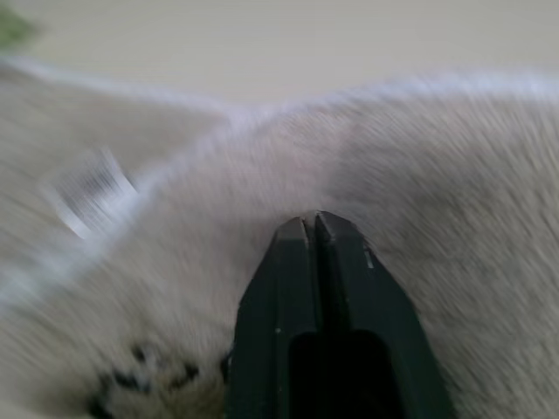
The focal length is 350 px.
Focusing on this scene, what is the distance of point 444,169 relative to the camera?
8.8 centimetres

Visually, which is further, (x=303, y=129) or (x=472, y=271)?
(x=303, y=129)

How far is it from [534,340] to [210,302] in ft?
0.244

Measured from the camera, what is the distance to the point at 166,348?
9.0cm

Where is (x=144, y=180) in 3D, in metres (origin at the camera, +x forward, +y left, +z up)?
(0.114, 0.043, 0.010)

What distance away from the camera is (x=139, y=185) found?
11.4cm

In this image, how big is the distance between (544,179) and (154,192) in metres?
0.107

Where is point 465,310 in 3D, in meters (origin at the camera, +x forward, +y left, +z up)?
(0.075, -0.041, -0.022)

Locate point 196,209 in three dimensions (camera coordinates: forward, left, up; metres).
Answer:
(0.109, 0.025, 0.000)

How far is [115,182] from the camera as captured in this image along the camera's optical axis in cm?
11.5

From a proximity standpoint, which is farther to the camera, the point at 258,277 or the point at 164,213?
the point at 164,213

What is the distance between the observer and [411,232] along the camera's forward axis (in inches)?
3.38

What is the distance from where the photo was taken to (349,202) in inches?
3.75

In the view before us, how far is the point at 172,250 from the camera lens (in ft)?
0.344

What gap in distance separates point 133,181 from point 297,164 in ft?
0.181

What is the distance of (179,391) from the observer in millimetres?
82

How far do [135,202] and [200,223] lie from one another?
0.94 inches

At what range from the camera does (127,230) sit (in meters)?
0.109

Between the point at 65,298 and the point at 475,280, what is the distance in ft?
0.362

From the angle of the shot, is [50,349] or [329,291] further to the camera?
[50,349]
